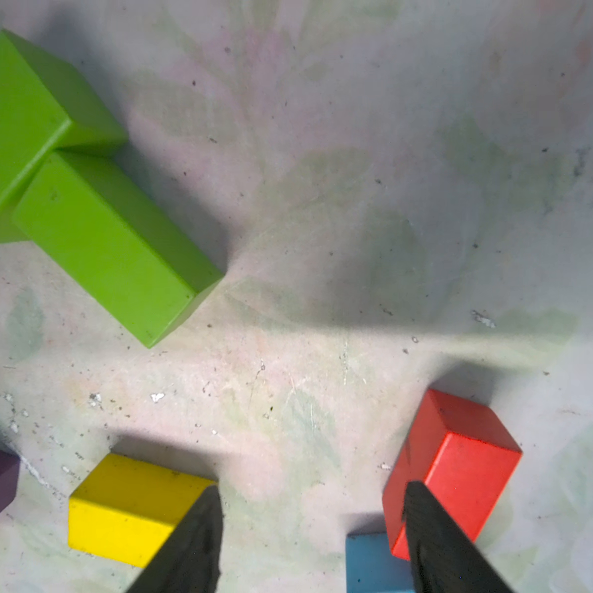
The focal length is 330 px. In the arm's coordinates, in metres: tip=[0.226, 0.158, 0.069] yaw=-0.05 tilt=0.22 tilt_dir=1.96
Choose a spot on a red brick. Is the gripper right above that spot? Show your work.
Red brick: pixel (459, 462)
Going straight down, the gripper lands at: (317, 386)
Gap right in the picture ≈ 0.055 m
Gap up in the picture ≈ -0.011 m
Picture right, in the arm's axes = (cos(yaw), sin(yaw)) = (cos(-0.05), sin(-0.05)) = (0.999, -0.050)
Picture up, in the arm's axes = (-sin(yaw), cos(yaw)) = (0.050, 0.999)
Move = gap right * picture right + gap up * picture up = 0.055 * (0.999, -0.050) + (-0.011) * (0.050, 0.999) = (0.054, -0.014) m
New position = tip + move = (0.226, 0.158) + (0.054, -0.014) = (0.280, 0.144) m
Distance to move = sqrt(0.054^2 + (-0.014)^2) = 0.056 m
Lined up (within 0.02 m)? 0.056 >= 0.02, so no
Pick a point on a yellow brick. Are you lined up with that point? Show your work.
Yellow brick: pixel (130, 508)
Going straight down, the gripper lands at: (317, 386)
Gap right in the picture ≈ -0.080 m
Gap up in the picture ≈ -0.047 m
Picture right, in the arm's axes = (cos(yaw), sin(yaw)) = (cos(-0.05), sin(-0.05)) = (0.999, -0.050)
Picture up, in the arm's axes = (-sin(yaw), cos(yaw)) = (0.050, 0.999)
Move = gap right * picture right + gap up * picture up = -0.080 * (0.999, -0.050) + (-0.047) * (0.050, 0.999) = (-0.082, -0.043) m
New position = tip + move = (0.226, 0.158) + (-0.082, -0.043) = (0.144, 0.115) m
Distance to move = sqrt((-0.082)^2 + (-0.043)^2) = 0.093 m
Lined up (within 0.02 m)? 0.093 >= 0.02, so no
